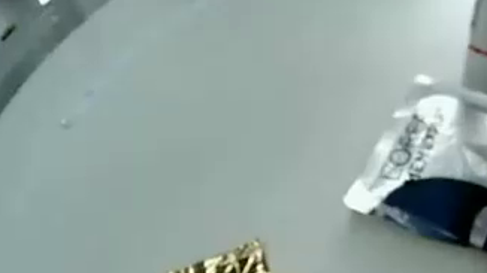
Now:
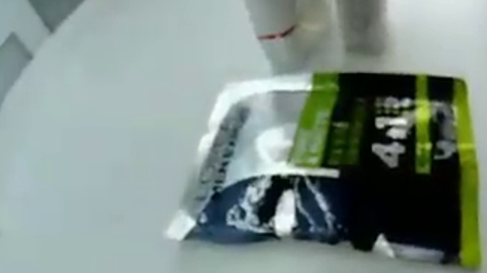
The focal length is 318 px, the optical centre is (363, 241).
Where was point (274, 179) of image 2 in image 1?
[477, 189]
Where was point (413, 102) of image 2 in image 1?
out of view
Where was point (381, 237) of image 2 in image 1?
out of view
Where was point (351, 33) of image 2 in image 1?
out of view
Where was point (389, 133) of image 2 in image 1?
out of view
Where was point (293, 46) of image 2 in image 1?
out of view
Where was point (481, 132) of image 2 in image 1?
out of view
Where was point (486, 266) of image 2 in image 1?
out of view
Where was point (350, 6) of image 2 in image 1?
out of view
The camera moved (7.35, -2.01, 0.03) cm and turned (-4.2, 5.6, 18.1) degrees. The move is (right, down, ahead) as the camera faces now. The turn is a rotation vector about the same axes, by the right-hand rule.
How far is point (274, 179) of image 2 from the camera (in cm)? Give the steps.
Match in image 1: (477, 189)
Lens distortion: too large to triangulate
Estimated depth ≈ 15.3 cm
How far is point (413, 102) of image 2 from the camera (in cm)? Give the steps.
Match in image 1: out of view, so can't triangulate
Estimated depth ≈ 16.6 cm
